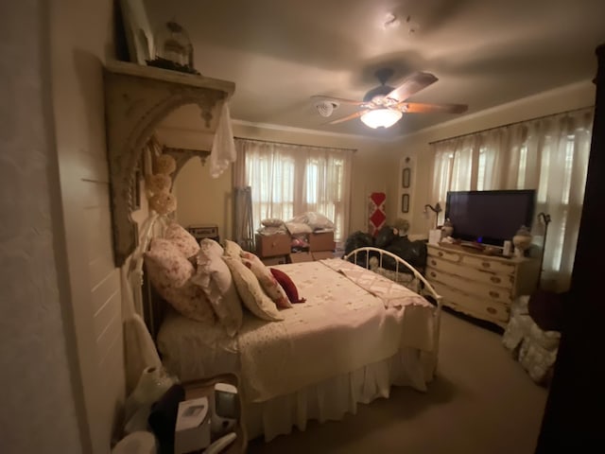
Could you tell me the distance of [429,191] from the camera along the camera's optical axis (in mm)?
3957

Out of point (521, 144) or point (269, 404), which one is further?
point (521, 144)

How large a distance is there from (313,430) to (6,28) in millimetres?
2038

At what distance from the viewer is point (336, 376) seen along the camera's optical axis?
5.08ft

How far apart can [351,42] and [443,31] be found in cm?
64

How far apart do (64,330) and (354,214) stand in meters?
4.44

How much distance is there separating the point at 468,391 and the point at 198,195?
3829 mm

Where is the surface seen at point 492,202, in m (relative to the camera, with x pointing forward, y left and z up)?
(2.98, -2.35, 0.30)

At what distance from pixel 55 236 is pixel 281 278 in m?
1.43

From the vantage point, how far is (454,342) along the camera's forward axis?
8.16 ft

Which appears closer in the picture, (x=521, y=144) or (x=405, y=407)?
(x=405, y=407)

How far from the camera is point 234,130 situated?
3.72 meters

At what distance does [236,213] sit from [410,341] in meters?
2.98

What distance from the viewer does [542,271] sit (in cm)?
271

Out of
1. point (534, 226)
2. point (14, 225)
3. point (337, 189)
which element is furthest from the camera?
point (337, 189)

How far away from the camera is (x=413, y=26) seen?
160 cm

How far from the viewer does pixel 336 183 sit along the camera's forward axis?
4.43 metres

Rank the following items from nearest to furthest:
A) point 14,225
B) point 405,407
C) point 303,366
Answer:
point 14,225
point 303,366
point 405,407

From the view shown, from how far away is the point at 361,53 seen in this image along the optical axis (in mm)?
1939

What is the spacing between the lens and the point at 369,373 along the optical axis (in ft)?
5.55

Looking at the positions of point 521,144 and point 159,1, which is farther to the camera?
point 521,144

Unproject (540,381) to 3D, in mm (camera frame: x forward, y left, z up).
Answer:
(1926, -1905, -1239)

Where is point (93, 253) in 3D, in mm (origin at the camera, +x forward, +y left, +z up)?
(698, 608, -78)
